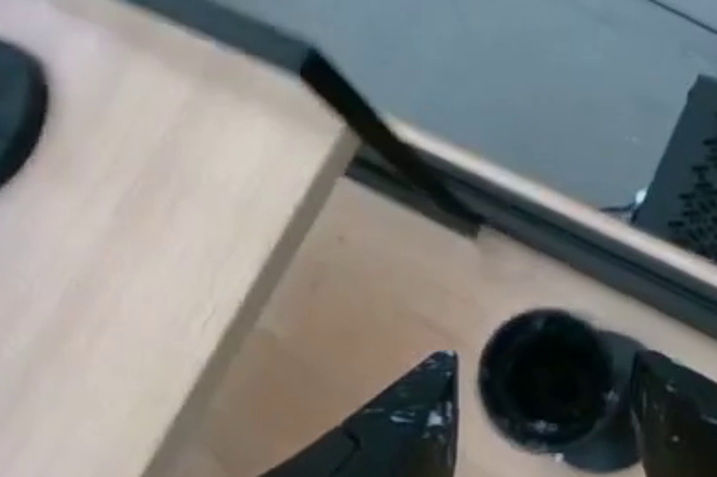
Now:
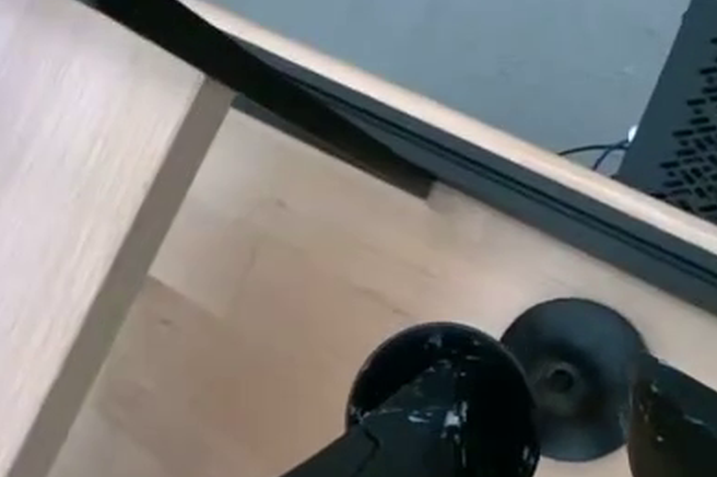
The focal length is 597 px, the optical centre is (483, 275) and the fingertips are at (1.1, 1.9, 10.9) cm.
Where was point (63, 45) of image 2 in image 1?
[231, 100]
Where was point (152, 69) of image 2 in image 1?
[303, 121]
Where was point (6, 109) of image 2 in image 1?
[181, 149]
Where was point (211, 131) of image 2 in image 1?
[338, 172]
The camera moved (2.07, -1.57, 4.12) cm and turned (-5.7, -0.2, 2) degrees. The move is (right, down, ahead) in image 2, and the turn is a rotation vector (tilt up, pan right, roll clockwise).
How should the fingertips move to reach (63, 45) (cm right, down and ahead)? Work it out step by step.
Match in image 1: (231, 100)
Lens distortion: small
Without the rotation = (231, 100) rotated by (5.7, 0.2, -2) degrees = (218, 43)
Parallax in x = 218 - 63 = 155 px
Pixels from centre = 218 - 483 = -265 px
Depth = (focal length * move right - pixels from centre * move ahead) / parallax = (597 * 2.07 - (-265) * 4.12) / 155 = (1235.79 - (-1091.8)) / 155 = 2327.59 / 155 = 15.0 cm
Right of the camera: about -10.7 cm
Down from the camera: about -5.9 cm
From the fingertips = (right, down, depth) - fingertips = (-10.7, -5.9, 15.0) - (1.1, 1.9, 10.9) = (-11.8, -7.8, 4.1) cm
Is that point where the fingertips would close? no
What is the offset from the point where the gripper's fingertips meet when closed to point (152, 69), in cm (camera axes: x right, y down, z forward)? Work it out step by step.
Match in image 1: (303, 121)
Lens distortion: small
Without the rotation = (303, 121) rotated by (5.7, 0.2, -2) degrees = (293, 63)
Parallax in x = 293 - 152 = 141 px
Pixels from centre = 293 - 483 = -190 px
Depth = (focal length * move right - pixels from centre * move ahead) / parallax = (597 * 2.07 - (-190) * 4.12) / 141 = (1235.79 - (-782.8)) / 141 = 2018.59 / 141 = 14.3 cm
Right of the camera = (x - centre x) * depth / focal length = (152 - 483) * 14.3 / 597 = -7.9 cm
Down from the camera = (y - centre y) * depth / focal length = (69 - 275) * 14.3 / 597 = -4.9 cm
From the fingertips = (right, down, depth) - fingertips = (-7.9, -4.9, 14.3) - (1.1, 1.9, 10.9) = (-9.0, -6.8, 3.4) cm
Is that point where the fingertips would close? no
